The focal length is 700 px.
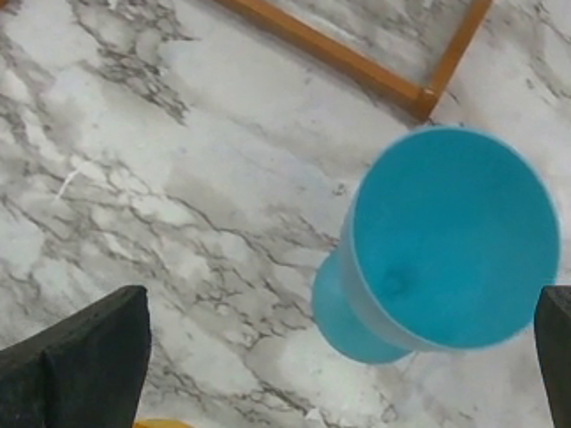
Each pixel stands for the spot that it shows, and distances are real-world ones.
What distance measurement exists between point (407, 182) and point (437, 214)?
0.033 m

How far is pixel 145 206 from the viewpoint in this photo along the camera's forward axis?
41.5 cm

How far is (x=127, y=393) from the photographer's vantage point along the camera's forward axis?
0.454 feet

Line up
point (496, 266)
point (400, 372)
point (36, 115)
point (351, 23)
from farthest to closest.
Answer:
point (351, 23)
point (36, 115)
point (400, 372)
point (496, 266)

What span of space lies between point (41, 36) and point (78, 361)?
36.7cm

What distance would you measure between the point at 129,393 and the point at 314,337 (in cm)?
26.8

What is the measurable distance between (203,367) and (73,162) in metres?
0.141

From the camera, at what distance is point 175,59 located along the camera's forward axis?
44.1 cm

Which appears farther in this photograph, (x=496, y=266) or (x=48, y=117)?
(x=48, y=117)

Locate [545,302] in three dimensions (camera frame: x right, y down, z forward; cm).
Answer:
(5.3, 1.8, 13.7)

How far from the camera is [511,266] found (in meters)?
0.282

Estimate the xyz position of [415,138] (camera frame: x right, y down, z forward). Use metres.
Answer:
(0.049, -0.029, 0.259)

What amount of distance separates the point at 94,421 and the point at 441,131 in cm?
18.0

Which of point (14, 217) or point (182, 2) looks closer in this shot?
point (14, 217)

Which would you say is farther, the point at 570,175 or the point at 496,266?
the point at 570,175

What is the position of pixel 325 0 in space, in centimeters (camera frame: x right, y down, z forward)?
(2.7, -14.1, 45.9)

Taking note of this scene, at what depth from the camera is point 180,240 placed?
0.412m

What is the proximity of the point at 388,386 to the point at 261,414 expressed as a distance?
0.073 metres

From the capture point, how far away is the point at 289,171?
426 millimetres

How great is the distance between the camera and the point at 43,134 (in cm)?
42.3

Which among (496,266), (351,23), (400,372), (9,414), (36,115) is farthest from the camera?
(351,23)

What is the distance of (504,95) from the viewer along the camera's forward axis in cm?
45.0

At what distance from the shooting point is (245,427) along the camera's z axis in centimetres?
38.6
